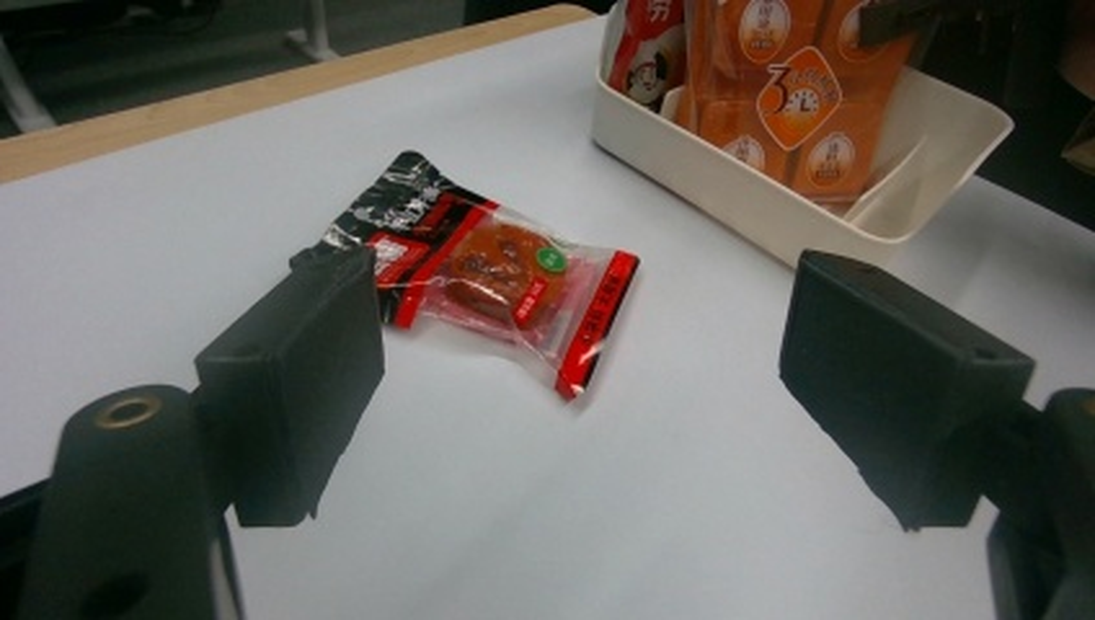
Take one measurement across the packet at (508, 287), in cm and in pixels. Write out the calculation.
True span ≈ 15.5 cm
Edge pixels: (345, 211), (607, 334)
Span in the image = sqrt((607 - 345)^2 + (334 - 211)^2) = 289 px
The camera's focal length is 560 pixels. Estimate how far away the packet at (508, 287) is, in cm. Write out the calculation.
Depth = focal length * true span / span in the image = 560 * 15.5 / 289 = 30.0 cm
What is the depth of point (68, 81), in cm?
145.3
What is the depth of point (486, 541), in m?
0.212
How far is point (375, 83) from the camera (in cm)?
42.6
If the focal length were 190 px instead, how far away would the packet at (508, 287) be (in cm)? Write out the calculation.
Depth = focal length * true span / span in the image = 190 * 15.5 / 289 = 10.2 cm
